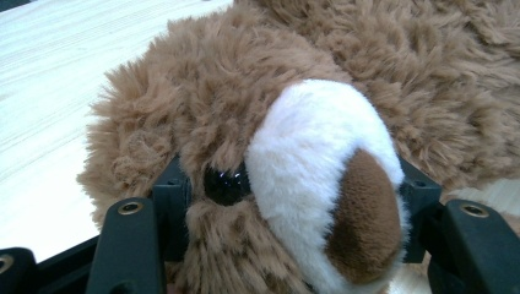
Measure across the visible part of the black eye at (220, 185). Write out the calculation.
Actual span ≈ 1.4 cm
Edge pixels: (205, 188), (248, 182)
Apparent span = √((248 - 205)² + (188 - 182)²) = 43 px
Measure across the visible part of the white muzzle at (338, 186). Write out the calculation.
Actual span ≈ 4.3 cm
Edge pixels: (263, 215), (398, 164)
Apparent span = √((398 - 263)² + (215 - 164)²) = 144 px
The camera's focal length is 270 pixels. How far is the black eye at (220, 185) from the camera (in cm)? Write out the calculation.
Depth = focal length · actual span / apparent span = 270 · 1.4 / 43 = 8.8 cm
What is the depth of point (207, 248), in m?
0.078
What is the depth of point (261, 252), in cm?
7.5
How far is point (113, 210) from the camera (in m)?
0.068
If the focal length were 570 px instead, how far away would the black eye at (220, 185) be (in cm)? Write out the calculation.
Depth = focal length · actual span / apparent span = 570 · 1.4 / 43 = 18.6 cm
